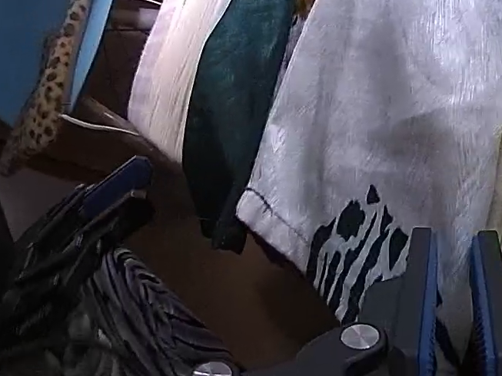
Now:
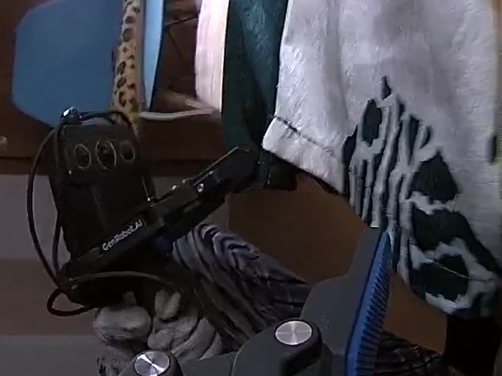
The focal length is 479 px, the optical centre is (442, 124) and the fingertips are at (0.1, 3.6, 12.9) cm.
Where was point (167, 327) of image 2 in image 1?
[77, 352]
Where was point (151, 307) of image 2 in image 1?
[65, 329]
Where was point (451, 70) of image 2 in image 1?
[453, 208]
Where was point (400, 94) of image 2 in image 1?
[389, 207]
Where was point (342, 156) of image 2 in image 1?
[311, 241]
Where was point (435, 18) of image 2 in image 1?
[448, 163]
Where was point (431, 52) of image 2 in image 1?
[434, 187]
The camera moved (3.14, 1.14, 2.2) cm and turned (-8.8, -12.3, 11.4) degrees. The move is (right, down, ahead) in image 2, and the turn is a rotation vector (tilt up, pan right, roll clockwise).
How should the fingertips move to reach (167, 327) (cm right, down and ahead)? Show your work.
In image 1: (77, 352)
Lens distortion: too large to triangulate
Depth: about 26.4 cm
Right of the camera: about -18.6 cm
Down from the camera: about 13.8 cm
From the fingertips = (right, down, depth) - fingertips = (-18.6, 13.8, 26.4) - (0.1, 3.6, 12.9) = (-18.7, 10.2, 13.5) cm
Between the fingers? no
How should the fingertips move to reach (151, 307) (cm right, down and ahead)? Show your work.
In image 1: (65, 329)
Lens distortion: too large to triangulate
Depth: about 25.9 cm
Right of the camera: about -19.4 cm
Down from the camera: about 12.2 cm
From the fingertips = (right, down, depth) - fingertips = (-19.4, 12.2, 25.9) - (0.1, 3.6, 12.9) = (-19.5, 8.6, 13.0) cm
Between the fingers? no
